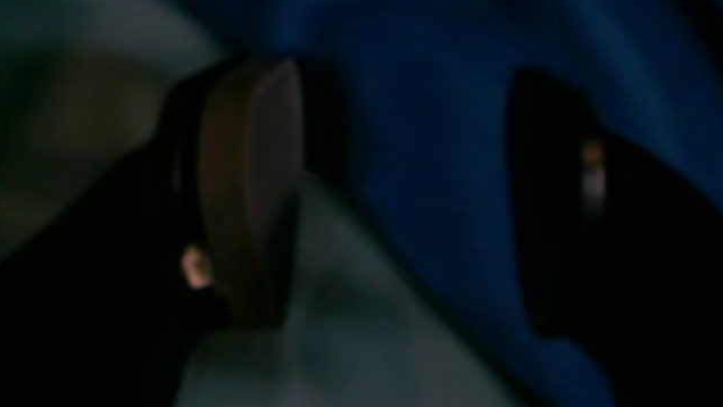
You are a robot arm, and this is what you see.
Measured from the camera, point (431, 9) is 16.6 centimetres away.
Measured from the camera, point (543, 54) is 15.7 centimetres away.
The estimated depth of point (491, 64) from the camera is 16.0 centimetres.
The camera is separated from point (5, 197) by 19.4 centimetres.
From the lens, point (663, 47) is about 14.9 centimetres away.
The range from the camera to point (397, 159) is 16.3 centimetres.
